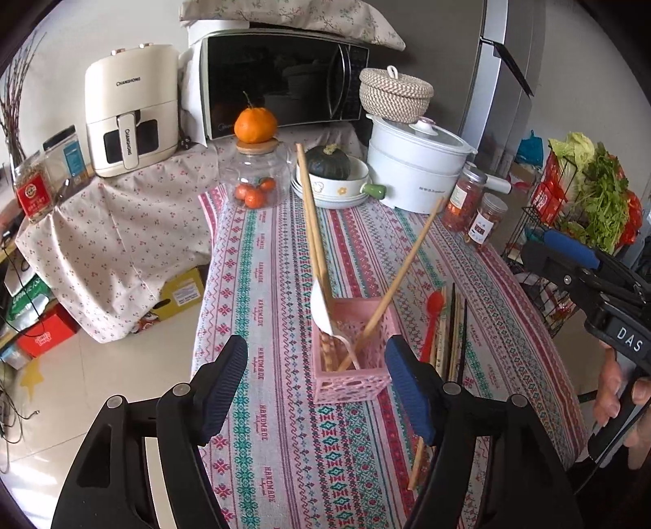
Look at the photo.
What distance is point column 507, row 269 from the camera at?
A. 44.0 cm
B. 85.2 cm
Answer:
A
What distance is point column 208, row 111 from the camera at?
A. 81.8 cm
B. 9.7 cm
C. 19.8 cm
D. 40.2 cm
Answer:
D
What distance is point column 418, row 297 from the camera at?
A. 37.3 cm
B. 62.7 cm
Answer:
A
